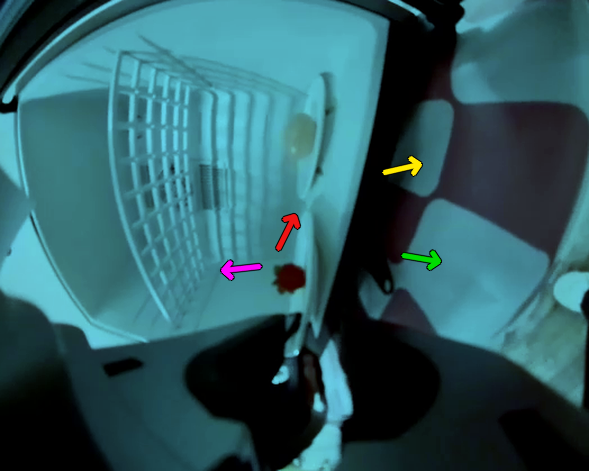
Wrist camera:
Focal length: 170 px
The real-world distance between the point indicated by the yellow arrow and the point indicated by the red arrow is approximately 9.9 inches.
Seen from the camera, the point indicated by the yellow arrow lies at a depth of 4.1 inches.
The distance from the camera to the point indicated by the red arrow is 13.2 inches.
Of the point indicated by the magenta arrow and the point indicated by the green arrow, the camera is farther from the point indicated by the magenta arrow.
